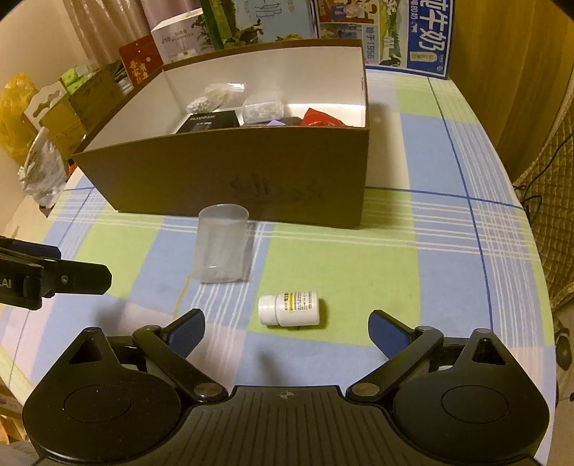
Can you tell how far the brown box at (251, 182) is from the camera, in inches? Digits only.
9
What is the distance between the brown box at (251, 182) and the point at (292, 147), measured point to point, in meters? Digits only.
0.06
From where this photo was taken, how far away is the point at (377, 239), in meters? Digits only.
0.25
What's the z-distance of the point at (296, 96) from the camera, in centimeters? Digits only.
38
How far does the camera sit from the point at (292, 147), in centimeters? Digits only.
18
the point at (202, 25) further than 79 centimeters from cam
No.
